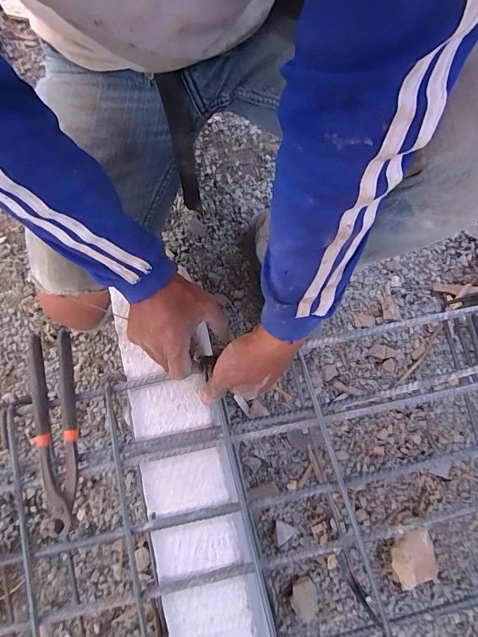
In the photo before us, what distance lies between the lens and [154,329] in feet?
1.30

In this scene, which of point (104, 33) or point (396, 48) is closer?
point (396, 48)

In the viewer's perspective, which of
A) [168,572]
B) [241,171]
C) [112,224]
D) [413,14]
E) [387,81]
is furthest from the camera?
[241,171]

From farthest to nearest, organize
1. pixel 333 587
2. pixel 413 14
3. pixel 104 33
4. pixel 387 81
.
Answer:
pixel 333 587, pixel 104 33, pixel 387 81, pixel 413 14

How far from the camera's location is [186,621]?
0.42m

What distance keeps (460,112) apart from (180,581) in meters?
0.50

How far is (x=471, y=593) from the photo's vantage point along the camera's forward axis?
0.61 m

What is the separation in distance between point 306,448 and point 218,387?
318 millimetres

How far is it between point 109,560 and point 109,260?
522 millimetres

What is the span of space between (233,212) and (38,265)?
0.36 meters

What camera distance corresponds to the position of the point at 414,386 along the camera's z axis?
449mm

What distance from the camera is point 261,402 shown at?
651 millimetres

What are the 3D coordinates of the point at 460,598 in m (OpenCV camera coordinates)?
(0.361, 0.456, 0.608)

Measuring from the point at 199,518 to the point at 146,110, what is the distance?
1.537ft

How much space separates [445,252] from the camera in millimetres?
695

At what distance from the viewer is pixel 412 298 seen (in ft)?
2.25

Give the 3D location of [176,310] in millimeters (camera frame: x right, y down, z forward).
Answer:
(-65, -9, 391)

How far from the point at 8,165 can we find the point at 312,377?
0.53m

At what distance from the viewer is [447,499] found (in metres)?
0.63

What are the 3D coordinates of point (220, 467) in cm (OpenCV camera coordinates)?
(-2.2, 17.6, 44.2)

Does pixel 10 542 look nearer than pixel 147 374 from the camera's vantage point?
No

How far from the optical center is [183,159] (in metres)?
0.46

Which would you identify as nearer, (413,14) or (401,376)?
(413,14)
